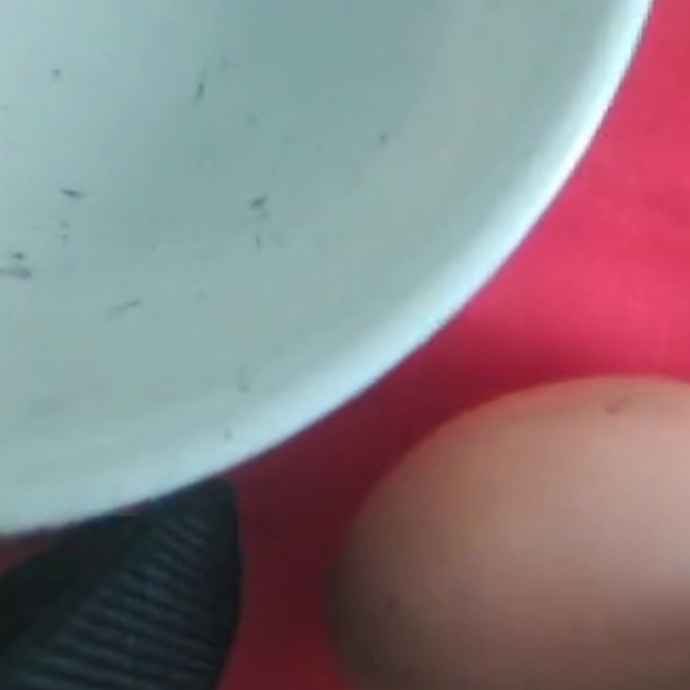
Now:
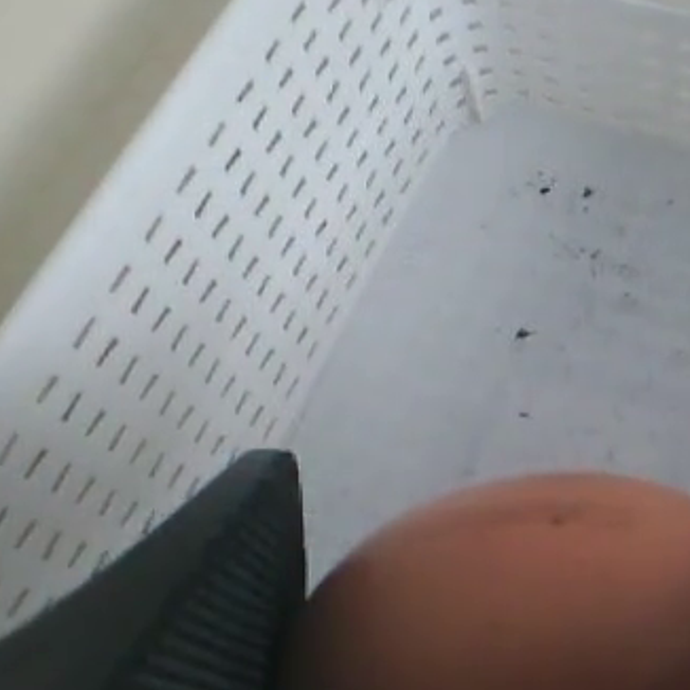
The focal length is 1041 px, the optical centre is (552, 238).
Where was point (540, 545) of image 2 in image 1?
moved
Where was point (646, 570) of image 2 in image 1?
moved
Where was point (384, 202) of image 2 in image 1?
out of view
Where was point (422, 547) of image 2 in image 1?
moved
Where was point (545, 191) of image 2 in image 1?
out of view
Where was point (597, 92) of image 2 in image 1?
out of view
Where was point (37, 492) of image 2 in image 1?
out of view
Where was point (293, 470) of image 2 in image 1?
on the gripper
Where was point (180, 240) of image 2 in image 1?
out of view
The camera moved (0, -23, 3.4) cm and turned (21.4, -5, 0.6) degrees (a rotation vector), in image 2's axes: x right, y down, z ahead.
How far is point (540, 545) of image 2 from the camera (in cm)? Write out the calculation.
Match in image 1: it moved, so can't triangulate
Estimated depth ≈ 10.0 cm
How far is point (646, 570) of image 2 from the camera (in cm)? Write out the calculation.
Match in image 1: it moved, so can't triangulate
Estimated depth ≈ 9.9 cm
